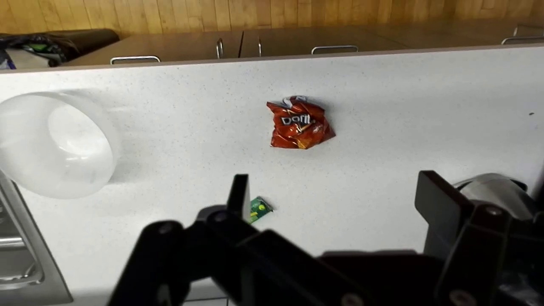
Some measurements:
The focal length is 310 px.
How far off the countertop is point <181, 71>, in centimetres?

0.0 cm

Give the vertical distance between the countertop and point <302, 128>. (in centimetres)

4.7 cm

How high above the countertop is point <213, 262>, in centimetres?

49.7 cm

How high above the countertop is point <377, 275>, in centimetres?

52.0 cm

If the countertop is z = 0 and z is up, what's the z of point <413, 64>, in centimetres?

0.0 cm

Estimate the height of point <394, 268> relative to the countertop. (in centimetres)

51.8 cm

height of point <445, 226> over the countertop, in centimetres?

48.2 cm

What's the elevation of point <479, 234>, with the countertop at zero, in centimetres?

51.2 cm

